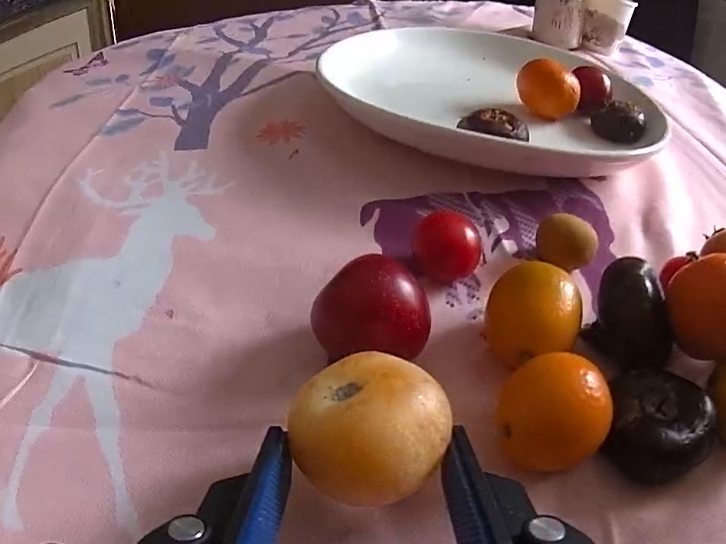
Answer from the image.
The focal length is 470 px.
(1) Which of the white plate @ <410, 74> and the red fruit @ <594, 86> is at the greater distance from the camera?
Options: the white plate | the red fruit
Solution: the white plate
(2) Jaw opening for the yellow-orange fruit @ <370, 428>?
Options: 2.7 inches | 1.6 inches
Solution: 1.6 inches
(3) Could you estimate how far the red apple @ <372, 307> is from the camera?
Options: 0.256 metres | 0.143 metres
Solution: 0.143 metres
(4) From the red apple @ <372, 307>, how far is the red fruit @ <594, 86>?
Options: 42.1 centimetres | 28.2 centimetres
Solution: 28.2 centimetres
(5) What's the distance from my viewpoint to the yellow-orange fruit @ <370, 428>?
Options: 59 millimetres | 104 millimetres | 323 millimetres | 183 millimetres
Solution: 104 millimetres
